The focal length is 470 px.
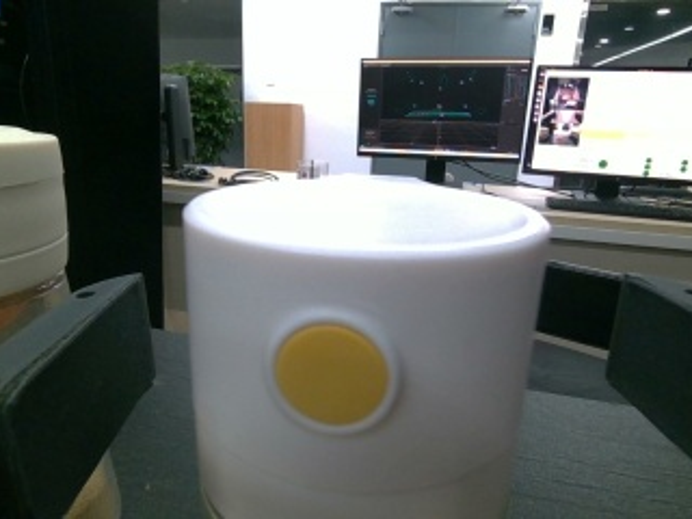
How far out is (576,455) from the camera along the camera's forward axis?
0.23 m

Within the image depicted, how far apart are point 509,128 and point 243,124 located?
2.97 m

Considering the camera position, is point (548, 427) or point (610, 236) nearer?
point (548, 427)

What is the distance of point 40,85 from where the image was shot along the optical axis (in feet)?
4.09

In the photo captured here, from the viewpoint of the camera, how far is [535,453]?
0.23 meters

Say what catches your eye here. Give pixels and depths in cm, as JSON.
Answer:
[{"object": "container", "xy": [355, 357], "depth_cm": 5.7}]

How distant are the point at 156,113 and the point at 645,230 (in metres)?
1.44

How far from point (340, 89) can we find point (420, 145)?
7.336ft

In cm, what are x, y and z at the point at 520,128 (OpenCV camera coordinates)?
(62.0, -46.7, 168.8)

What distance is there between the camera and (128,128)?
131.8cm

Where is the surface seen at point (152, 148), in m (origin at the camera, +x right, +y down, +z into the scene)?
(-0.562, -0.324, 1.353)

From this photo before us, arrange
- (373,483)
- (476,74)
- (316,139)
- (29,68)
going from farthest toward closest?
1. (316,139)
2. (476,74)
3. (29,68)
4. (373,483)

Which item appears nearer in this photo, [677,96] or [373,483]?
[373,483]

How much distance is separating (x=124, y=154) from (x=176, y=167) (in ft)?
2.35

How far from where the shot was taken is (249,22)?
3872 millimetres

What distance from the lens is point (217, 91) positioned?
381.2cm

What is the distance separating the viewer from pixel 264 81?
3.98m

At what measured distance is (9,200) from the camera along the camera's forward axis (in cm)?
12.3
